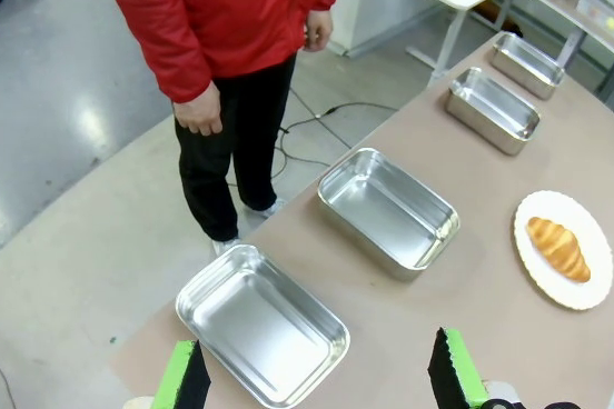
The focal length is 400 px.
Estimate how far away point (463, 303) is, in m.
0.524
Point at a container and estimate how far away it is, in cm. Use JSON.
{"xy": [388, 211], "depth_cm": 58.8}
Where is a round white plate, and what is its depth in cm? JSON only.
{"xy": [553, 206], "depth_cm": 60.4}
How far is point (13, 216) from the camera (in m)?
1.568
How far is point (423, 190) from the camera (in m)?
0.552
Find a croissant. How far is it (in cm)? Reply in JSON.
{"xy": [553, 239], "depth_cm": 54.0}
